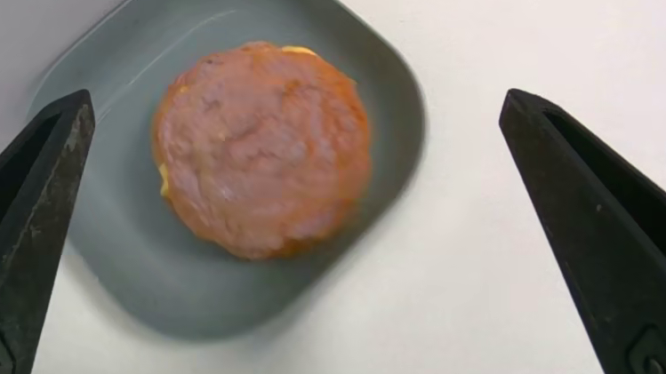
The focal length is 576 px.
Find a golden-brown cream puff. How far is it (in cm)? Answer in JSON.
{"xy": [262, 146], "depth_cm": 18.2}
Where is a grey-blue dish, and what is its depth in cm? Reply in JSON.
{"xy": [386, 66], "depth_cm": 21.6}
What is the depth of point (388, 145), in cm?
21.3
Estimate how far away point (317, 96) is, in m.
0.184
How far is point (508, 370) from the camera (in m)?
0.194
